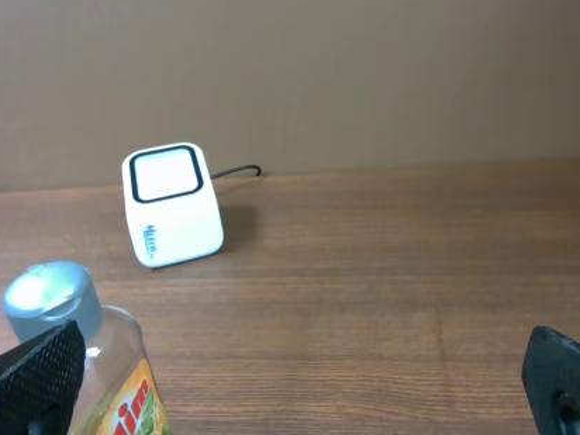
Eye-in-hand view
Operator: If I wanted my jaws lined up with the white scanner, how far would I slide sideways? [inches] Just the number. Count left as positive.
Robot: +5
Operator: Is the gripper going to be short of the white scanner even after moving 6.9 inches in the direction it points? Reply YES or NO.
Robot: YES
